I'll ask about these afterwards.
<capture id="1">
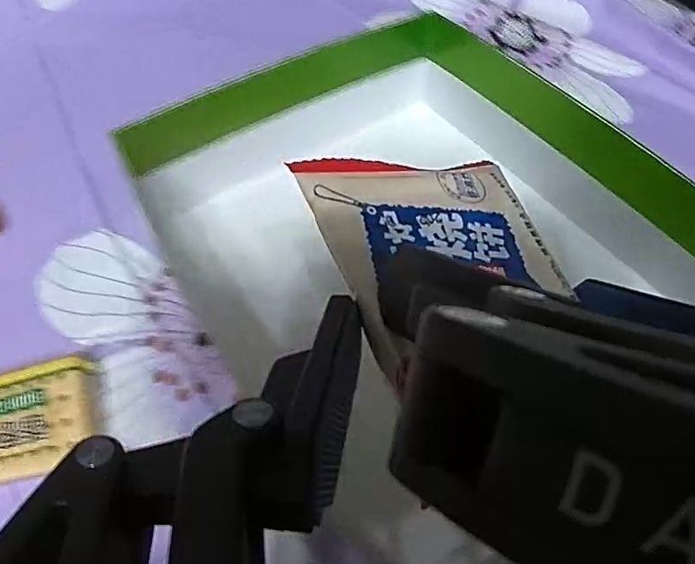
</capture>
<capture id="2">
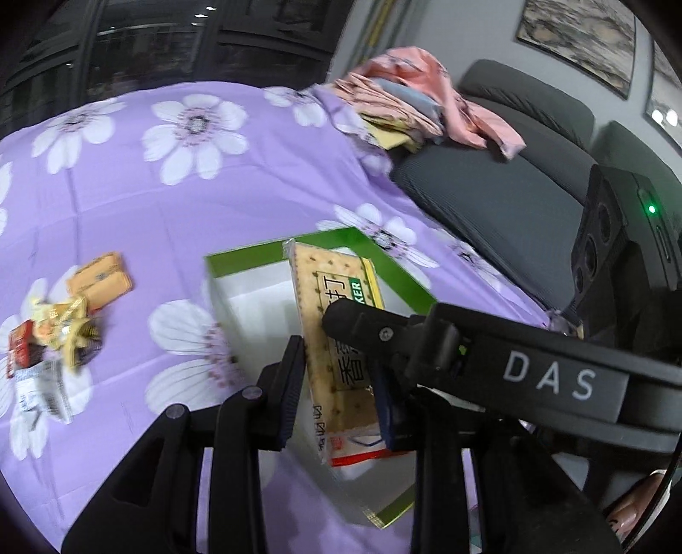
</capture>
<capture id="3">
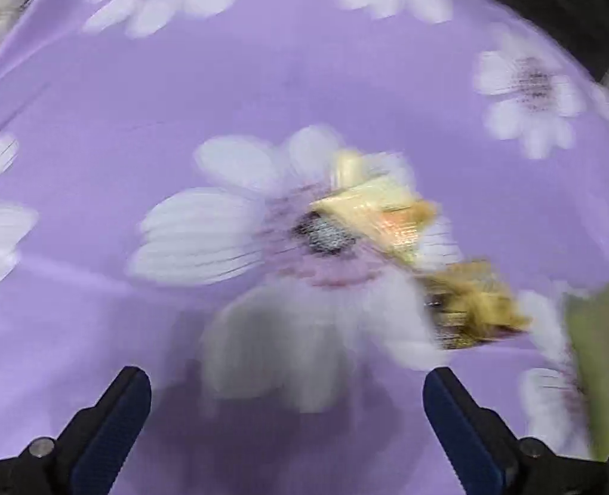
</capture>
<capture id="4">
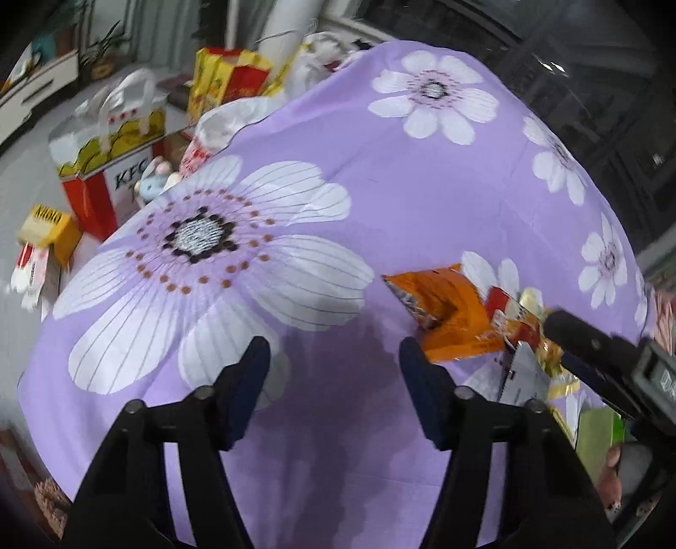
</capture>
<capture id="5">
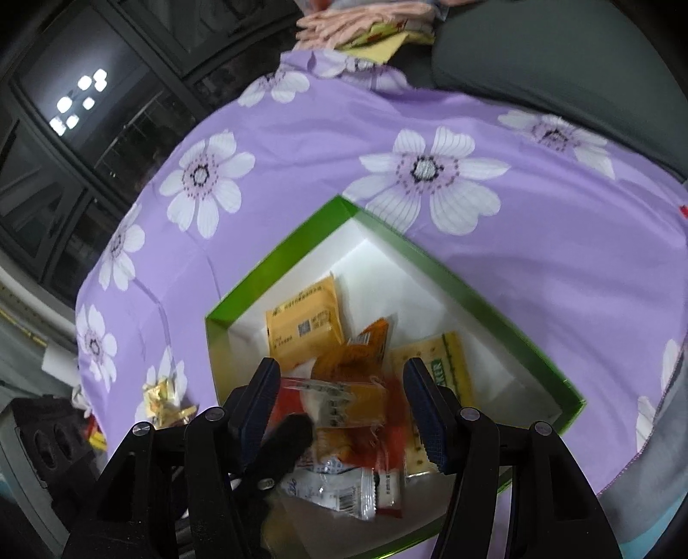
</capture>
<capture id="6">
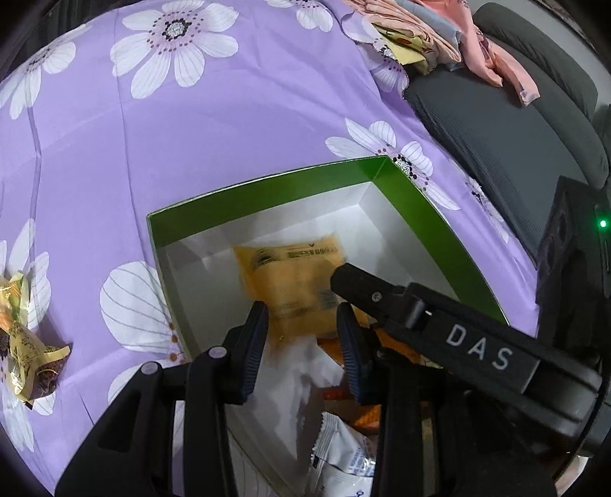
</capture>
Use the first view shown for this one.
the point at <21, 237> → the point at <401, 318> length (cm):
27.9
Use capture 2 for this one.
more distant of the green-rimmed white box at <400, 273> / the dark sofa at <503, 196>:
dark sofa
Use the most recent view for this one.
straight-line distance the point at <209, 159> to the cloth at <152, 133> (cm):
10.5
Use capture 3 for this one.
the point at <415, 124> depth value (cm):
41.6
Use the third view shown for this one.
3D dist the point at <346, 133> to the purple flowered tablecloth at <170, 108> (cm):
17.0
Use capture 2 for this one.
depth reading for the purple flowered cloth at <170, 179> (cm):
39.9
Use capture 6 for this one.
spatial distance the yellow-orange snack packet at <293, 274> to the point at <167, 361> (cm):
11.3
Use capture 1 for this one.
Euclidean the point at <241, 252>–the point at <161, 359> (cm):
7.1
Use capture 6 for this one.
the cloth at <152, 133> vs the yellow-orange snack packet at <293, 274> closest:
yellow-orange snack packet
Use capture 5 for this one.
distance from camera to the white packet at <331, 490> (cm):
14.0
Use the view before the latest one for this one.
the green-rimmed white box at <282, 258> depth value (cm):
27.2
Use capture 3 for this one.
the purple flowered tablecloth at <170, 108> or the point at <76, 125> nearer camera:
point at <76, 125>
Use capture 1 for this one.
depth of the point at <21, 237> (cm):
28.9
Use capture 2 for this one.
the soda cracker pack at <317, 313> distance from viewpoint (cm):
11.9
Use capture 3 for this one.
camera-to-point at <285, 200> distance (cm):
26.2
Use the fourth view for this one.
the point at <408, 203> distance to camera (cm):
28.2
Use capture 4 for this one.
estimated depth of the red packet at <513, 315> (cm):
23.8
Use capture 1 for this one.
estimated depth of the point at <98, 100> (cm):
35.6
